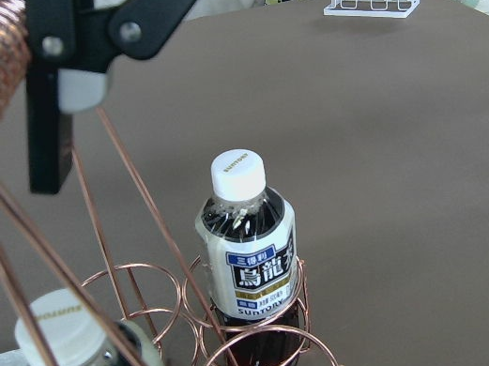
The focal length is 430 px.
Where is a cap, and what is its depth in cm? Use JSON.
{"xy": [238, 170], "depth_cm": 24.4}
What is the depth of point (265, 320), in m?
0.289
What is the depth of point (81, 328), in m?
0.168
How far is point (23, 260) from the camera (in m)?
0.521
